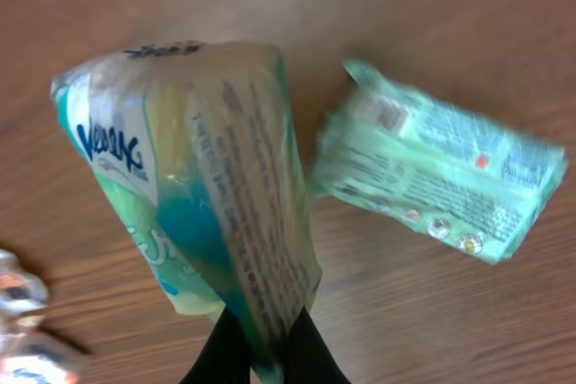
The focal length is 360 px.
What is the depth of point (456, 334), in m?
0.25
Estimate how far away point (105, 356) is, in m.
0.28
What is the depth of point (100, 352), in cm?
28.1
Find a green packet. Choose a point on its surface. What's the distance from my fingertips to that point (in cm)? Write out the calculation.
Where the fingertips would meet: at (275, 318), depth ≈ 9.5 cm
Green packet: at (421, 161), depth ≈ 18.8 cm
Forward = object depth - fingertip depth = 18.8 - 9.5 = 9.3 cm
Right of the fingertips ≈ 7.6 cm
Down from the fingertips ≈ -4.8 cm
Distance = √(forward² + right² + down²) = √(9.3² + 7.6² + (-4.8)²) = 12.9 cm
